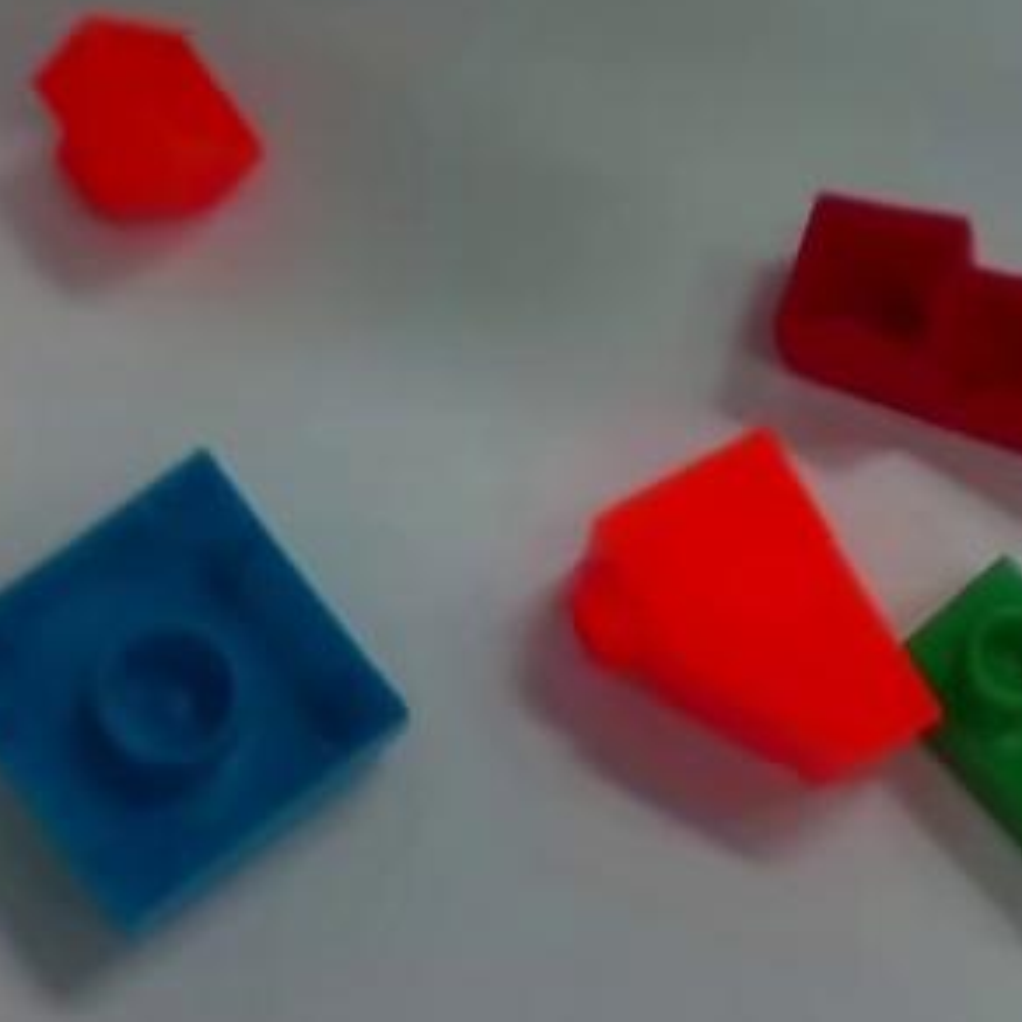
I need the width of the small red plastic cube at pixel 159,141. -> approximately 1.7 cm
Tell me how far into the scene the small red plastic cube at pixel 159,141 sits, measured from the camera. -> approximately 20.6 cm
